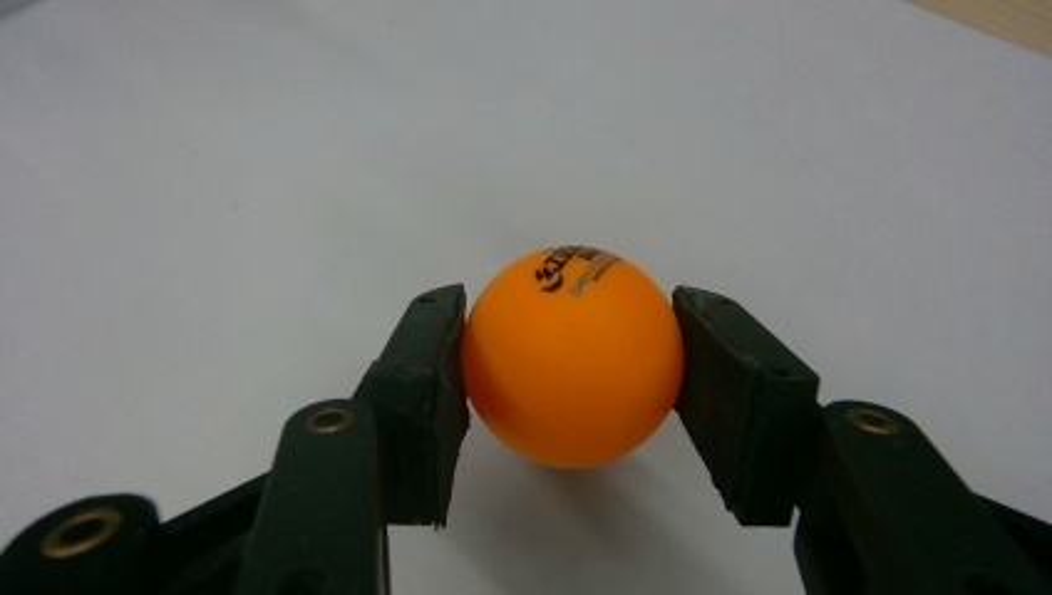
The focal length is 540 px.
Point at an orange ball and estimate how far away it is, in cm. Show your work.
Pixel: (571, 348)
Endpoints: (494, 278), (651, 434)
Apparent size = √((651 - 494)² + (434 - 278)²) = 221 px
True size ≈ 3.4 cm
Depth = focal length × true size / apparent size = 540 × 3.4 / 221 = 8.3 cm
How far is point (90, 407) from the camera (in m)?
0.14
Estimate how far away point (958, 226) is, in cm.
16.9
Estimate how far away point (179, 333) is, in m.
0.14
